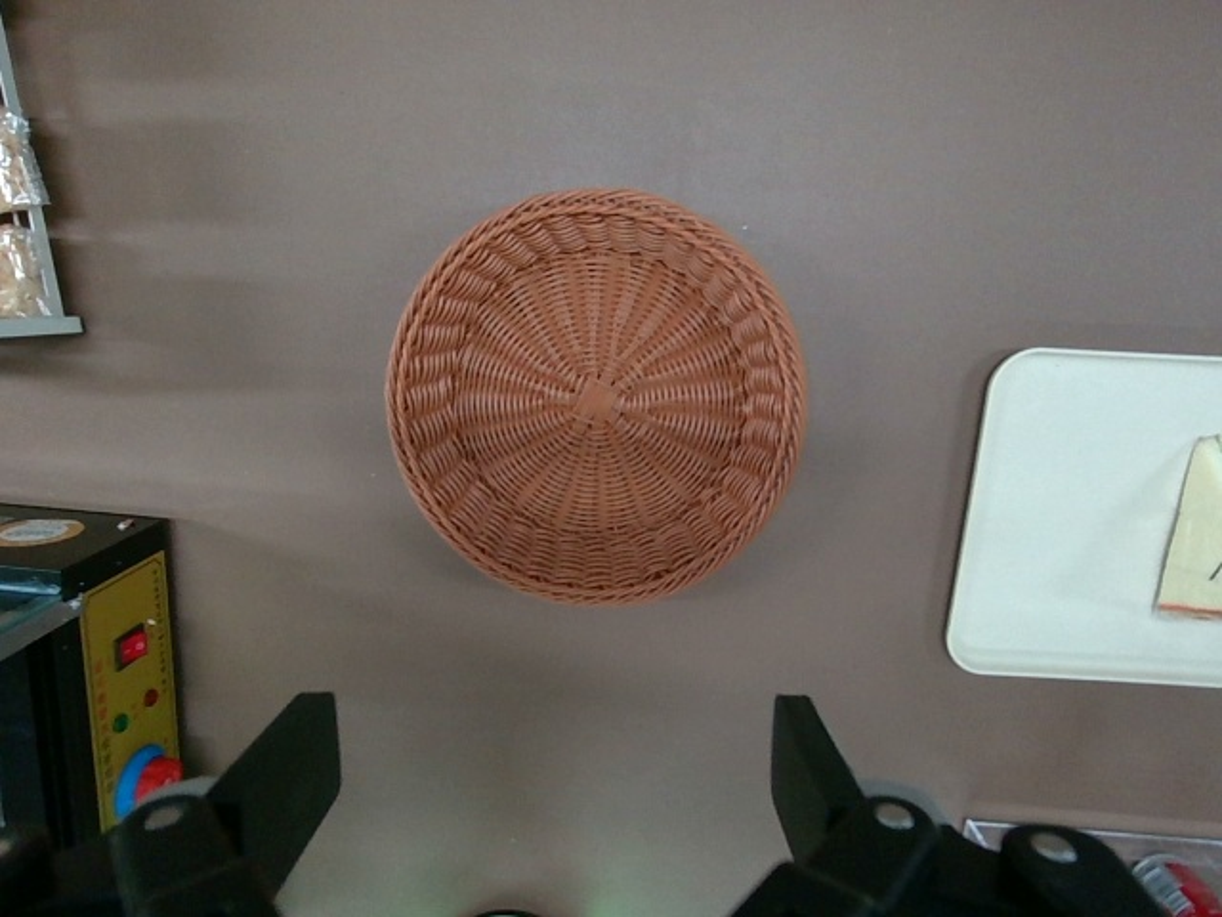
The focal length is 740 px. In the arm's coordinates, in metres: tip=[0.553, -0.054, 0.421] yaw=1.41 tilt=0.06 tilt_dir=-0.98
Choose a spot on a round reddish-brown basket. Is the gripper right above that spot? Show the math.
Round reddish-brown basket: at (596, 381)
Where the gripper would land: (621, 425)
Offset right in the image ≈ -0.019 m
Offset up in the image ≈ 0.033 m
Image right, in the arm's axes = (cos(yaw), sin(yaw)) = (cos(1.41), sin(1.41)) = (0.160, 0.987)
Image up, in the arm's axes = (-sin(yaw), cos(yaw)) = (-0.987, 0.160)
Move = offset right × image right + offset up × image up = -0.019 × (0.160, 0.987) + 0.033 × (-0.987, 0.160) = (-0.036, -0.013) m
Target = tip + move = (0.553, -0.054) + (-0.036, -0.013) = (0.517, -0.067) m
Distance to move = √((-0.036)² + (-0.013)²) = 0.038 m
Lined up (within 0.02 m)? 0.038 ≥ 0.02, so no
